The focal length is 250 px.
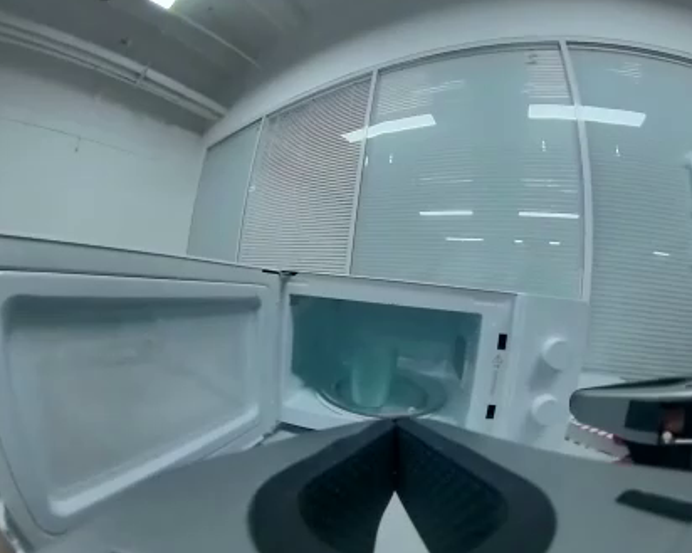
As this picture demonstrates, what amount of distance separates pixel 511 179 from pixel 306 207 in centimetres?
116.0

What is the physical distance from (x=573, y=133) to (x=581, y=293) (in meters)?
0.701

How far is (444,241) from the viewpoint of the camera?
3.460ft

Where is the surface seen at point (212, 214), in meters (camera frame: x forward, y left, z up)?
(2.380, 1.302, 0.608)

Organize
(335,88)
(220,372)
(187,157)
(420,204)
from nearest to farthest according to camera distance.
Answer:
(220,372)
(420,204)
(335,88)
(187,157)

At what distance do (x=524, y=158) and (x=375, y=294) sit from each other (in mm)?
1039

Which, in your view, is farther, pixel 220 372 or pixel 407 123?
pixel 407 123

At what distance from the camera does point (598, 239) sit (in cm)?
68.4

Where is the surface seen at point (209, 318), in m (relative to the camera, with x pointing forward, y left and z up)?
(0.266, 0.151, -0.044)

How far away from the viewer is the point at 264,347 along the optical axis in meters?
0.338

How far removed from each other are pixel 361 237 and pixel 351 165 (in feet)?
1.492

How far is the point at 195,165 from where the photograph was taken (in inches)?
108.22

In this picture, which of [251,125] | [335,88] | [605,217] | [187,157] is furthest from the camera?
[187,157]

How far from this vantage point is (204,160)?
274.0 cm

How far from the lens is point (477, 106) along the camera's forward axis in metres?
1.015

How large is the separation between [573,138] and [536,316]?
108.9cm

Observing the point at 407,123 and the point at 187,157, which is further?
the point at 187,157

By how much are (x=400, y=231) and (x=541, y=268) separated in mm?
649

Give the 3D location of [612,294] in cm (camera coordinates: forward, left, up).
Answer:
(63.6, -98.8, -4.9)

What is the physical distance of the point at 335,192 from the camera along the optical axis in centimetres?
146.2

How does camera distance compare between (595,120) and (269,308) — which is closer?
(269,308)

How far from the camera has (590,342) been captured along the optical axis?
0.665 m

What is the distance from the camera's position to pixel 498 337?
0.291 metres
